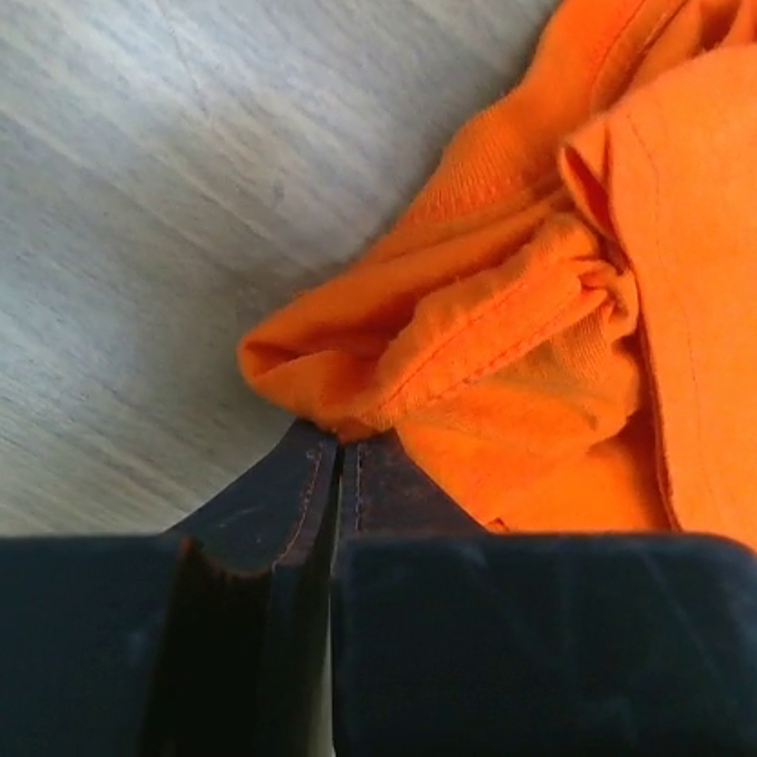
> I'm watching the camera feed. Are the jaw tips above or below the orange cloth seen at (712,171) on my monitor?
Below.
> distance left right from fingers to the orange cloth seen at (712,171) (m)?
0.071 metres to the right.
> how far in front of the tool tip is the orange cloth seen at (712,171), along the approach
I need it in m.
About 0.029 metres.
